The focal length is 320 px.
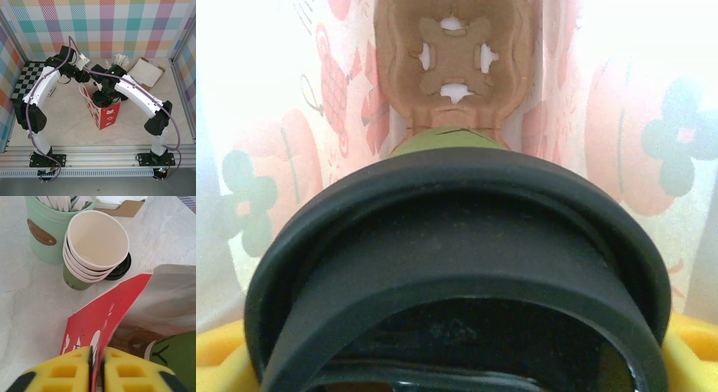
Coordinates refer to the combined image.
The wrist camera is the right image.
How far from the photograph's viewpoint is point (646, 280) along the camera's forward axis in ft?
0.20

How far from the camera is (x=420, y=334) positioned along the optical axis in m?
0.06

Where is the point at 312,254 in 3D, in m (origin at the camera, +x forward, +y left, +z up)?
(0.061, 0.027, -0.011)

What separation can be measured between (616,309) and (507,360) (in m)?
0.03

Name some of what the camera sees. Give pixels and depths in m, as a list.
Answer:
- dull black plastic lid (457, 236): 0.050 m

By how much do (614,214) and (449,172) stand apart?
0.03 meters

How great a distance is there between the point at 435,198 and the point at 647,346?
45 millimetres

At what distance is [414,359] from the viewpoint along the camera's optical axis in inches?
2.39

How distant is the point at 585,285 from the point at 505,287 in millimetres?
13

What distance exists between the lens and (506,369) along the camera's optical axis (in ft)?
0.21

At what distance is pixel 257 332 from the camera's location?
6.5cm

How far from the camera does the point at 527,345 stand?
63 mm

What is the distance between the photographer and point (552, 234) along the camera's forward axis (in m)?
0.06

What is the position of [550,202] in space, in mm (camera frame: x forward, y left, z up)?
(58, -18, -1)

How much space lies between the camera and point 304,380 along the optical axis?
5.4 centimetres
